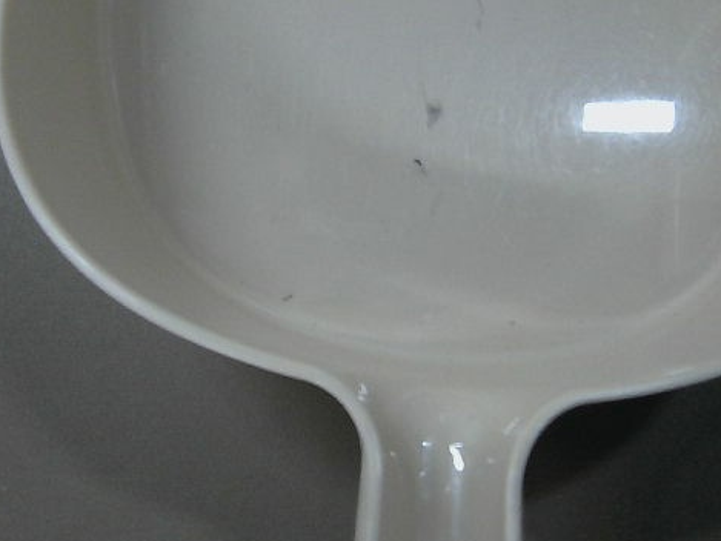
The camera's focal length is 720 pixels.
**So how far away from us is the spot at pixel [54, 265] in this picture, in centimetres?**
Roughly 20.3 cm

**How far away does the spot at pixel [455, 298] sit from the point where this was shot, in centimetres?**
Roughly 19.6 cm

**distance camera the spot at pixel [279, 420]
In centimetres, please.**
Roughly 19.3 cm

